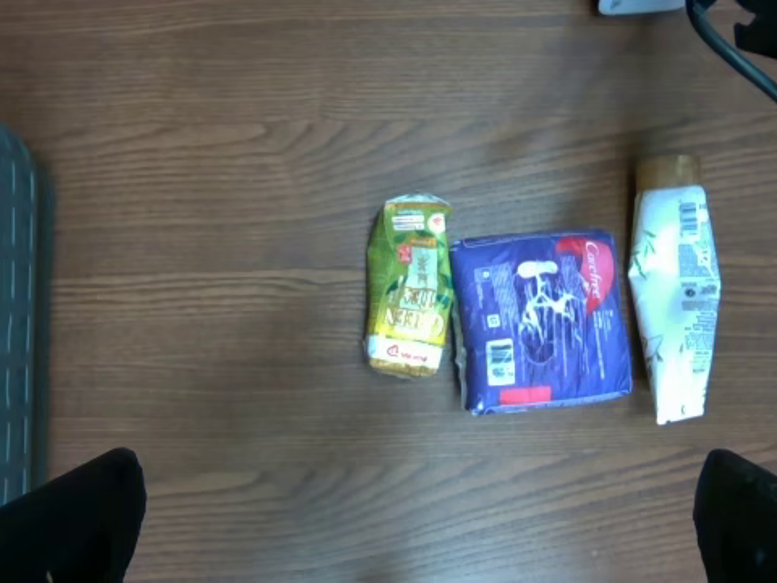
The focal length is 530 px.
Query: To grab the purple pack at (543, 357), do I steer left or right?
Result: Right.
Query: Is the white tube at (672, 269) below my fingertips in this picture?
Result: No.
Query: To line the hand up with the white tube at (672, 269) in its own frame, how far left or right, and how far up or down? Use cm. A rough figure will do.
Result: Right: 21 cm / down: 9 cm.
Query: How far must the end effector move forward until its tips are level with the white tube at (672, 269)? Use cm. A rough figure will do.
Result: 31 cm.
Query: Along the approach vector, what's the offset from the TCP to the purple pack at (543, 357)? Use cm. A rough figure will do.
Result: 25 cm.
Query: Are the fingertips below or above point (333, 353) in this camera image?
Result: Below.
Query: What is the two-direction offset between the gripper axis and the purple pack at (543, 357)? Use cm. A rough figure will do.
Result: Right: 10 cm / down: 13 cm.
